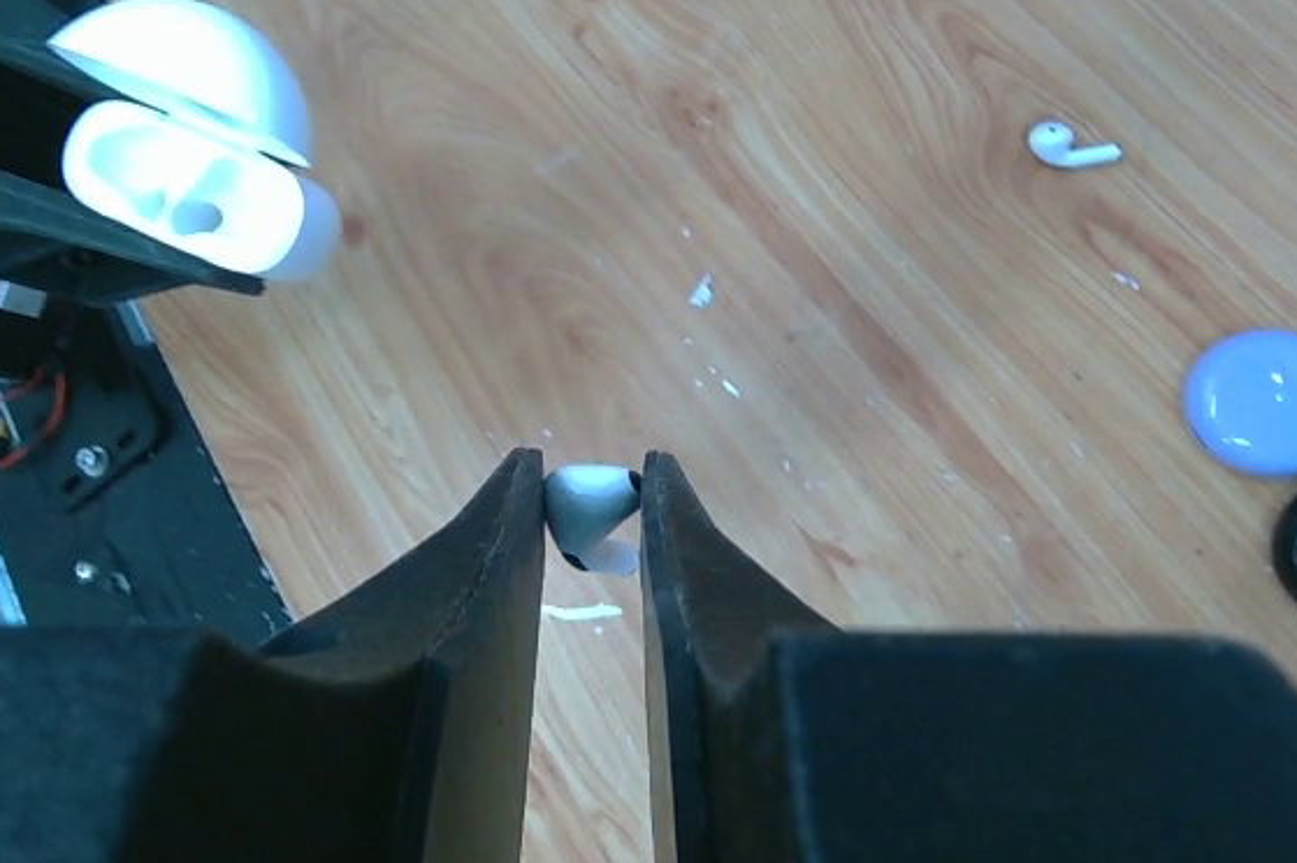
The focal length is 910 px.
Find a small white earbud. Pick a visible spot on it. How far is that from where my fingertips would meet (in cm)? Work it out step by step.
Where the fingertips would meet: pixel (594, 477), depth ≈ 14.9 cm
Small white earbud: pixel (1049, 138), depth ≈ 34.5 cm
Forward = object depth − fingertip depth = 34.5 − 14.9 = 19.6 cm
Right of the fingertips ≈ 16.6 cm
Down from the fingertips ≈ -10.4 cm
Straight-line distance = √(forward² + right² + down²) = √(19.6² + 16.6² + (-10.4)²) = 27.7 cm
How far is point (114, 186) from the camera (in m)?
0.157
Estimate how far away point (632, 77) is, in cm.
40.7
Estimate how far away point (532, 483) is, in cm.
13.0
